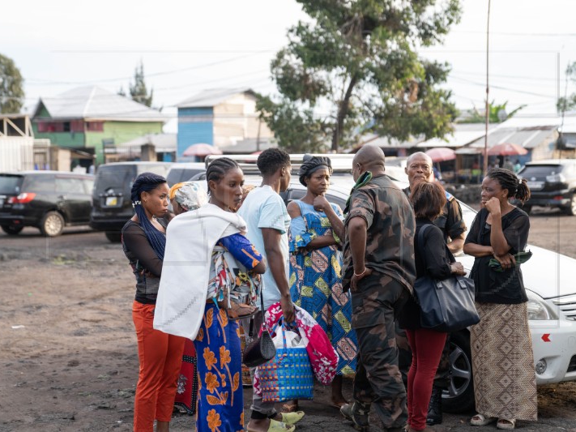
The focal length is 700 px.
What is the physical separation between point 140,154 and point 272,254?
148ft

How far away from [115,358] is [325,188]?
316cm

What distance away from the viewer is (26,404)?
5637 mm

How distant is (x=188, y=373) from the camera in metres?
5.19

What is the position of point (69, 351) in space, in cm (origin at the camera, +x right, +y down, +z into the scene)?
(-228, 141, 732)

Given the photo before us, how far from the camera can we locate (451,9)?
86.1 ft

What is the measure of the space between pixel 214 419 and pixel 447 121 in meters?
24.5

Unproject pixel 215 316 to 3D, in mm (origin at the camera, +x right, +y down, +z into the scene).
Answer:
(-390, 544, 3783)

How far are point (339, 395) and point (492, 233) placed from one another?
171 centimetres

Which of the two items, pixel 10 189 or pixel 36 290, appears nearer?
pixel 36 290

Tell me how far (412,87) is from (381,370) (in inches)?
925

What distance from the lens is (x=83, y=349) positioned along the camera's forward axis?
7.37 metres

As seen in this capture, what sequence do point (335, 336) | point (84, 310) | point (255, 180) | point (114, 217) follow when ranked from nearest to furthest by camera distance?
point (335, 336), point (255, 180), point (84, 310), point (114, 217)

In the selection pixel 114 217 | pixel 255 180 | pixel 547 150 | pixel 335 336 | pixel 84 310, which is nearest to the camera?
pixel 335 336

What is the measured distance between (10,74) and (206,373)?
5159 centimetres

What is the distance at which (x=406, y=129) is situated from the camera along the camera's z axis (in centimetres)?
2611

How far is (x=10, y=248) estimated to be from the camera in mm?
15756

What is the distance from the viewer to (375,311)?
169 inches

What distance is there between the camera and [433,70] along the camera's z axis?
87.9 ft

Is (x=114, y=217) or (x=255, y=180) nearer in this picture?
(x=255, y=180)

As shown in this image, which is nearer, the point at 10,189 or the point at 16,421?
the point at 16,421

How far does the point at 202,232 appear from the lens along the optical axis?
12.2 ft

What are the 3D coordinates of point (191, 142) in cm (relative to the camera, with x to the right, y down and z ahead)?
(-698, -534, 5063)
